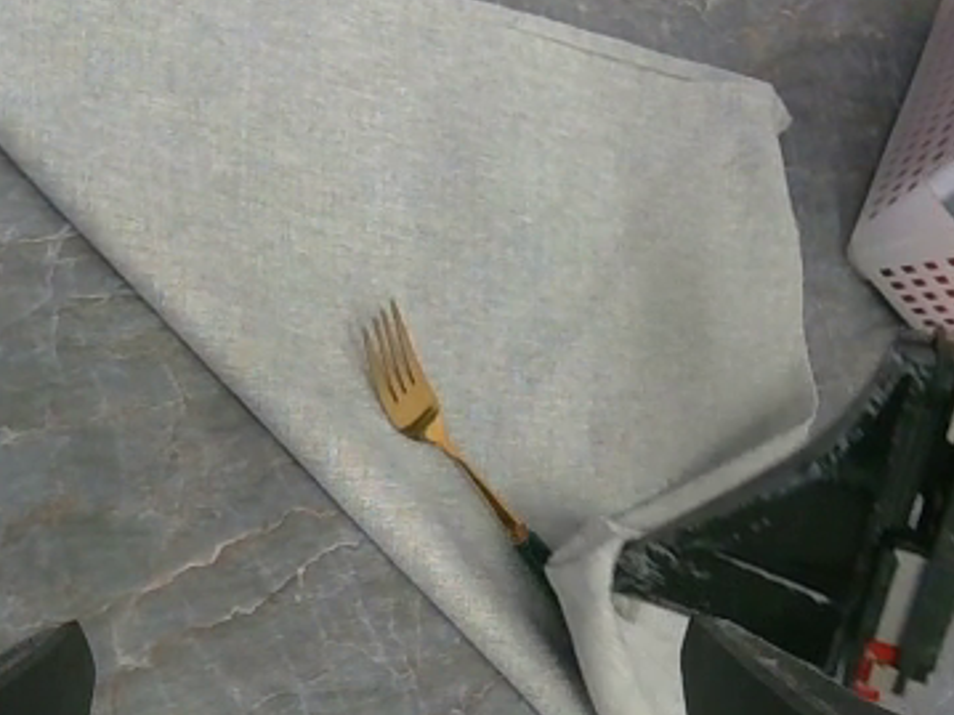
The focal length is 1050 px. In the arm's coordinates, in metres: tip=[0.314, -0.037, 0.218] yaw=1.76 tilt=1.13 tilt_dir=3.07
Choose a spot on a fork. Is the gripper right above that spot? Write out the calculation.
Fork: at (399, 384)
Going straight down, the gripper lands at: (63, 679)
Offset right in the picture ≈ 0.117 m
Offset up in the picture ≈ 0.113 m
Picture right, in the arm's axes = (cos(yaw), sin(yaw)) = (cos(1.76), sin(1.76)) = (-0.188, 0.982)
Picture up, in the arm's axes = (-sin(yaw), cos(yaw)) = (-0.982, -0.188)
Move = offset right × picture right + offset up × picture up = 0.117 × (-0.188, 0.982) + 0.113 × (-0.982, -0.188) = (-0.133, 0.094) m
New position = tip + move = (0.314, -0.037) + (-0.133, 0.094) = (0.181, 0.057) m
Distance to move = √((-0.133)² + 0.094²) = 0.163 m
Lined up (within 0.02 m)? 0.163 ≥ 0.02, so no
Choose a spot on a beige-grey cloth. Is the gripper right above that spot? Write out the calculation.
Beige-grey cloth: at (293, 139)
Going straight down, the gripper lands at: (63, 679)
Offset right in the picture ≈ 0.071 m
Offset up in the picture ≈ 0.201 m
Picture right, in the arm's axes = (cos(yaw), sin(yaw)) = (cos(1.76), sin(1.76)) = (-0.188, 0.982)
Picture up, in the arm's axes = (-sin(yaw), cos(yaw)) = (-0.982, -0.188)
Move = offset right × picture right + offset up × picture up = 0.071 × (-0.188, 0.982) + 0.201 × (-0.982, -0.188) = (-0.211, 0.032) m
New position = tip + move = (0.314, -0.037) + (-0.211, 0.032) = (0.103, -0.005) m
Distance to move = √((-0.211)² + 0.032²) = 0.213 m
Lined up (within 0.02 m)? 0.213 ≥ 0.02, so no
